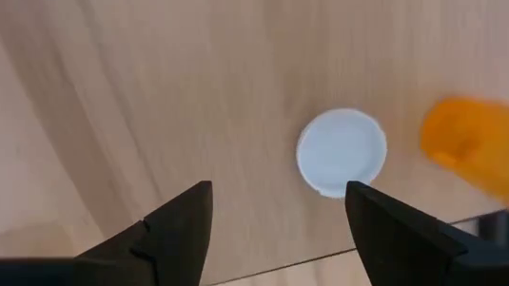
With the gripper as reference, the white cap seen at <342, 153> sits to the right.
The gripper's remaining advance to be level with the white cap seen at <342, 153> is 53 mm.
